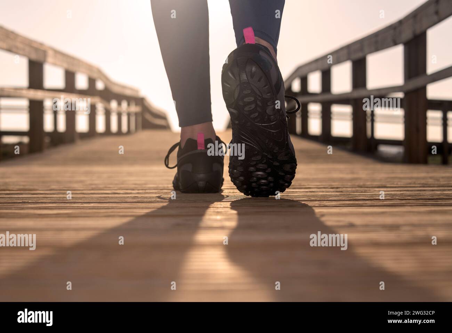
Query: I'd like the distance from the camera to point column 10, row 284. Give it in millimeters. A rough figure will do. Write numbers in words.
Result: six hundred ninety-one millimetres
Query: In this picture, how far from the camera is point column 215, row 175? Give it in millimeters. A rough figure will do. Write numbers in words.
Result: one thousand one hundred forty-seven millimetres
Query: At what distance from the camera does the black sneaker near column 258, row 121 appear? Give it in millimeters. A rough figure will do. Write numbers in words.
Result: one thousand fifty millimetres
